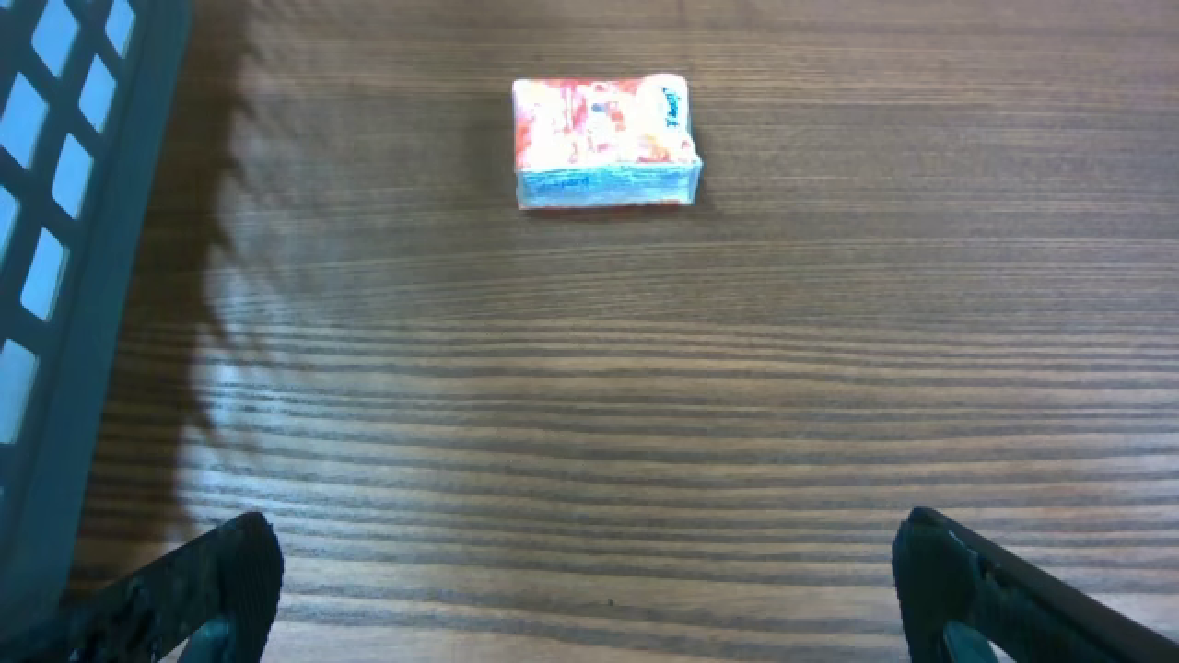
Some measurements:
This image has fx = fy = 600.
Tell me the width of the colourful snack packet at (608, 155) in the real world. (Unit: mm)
69 mm
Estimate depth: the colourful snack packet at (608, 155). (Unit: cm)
23.5 cm
